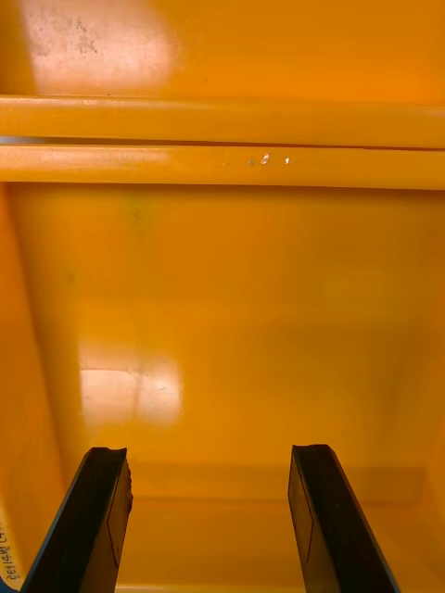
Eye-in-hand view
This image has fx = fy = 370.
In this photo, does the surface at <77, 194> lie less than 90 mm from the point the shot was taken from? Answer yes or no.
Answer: no
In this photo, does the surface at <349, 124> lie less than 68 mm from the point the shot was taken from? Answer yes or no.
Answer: no
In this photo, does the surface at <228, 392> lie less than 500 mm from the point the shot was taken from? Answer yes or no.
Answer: yes
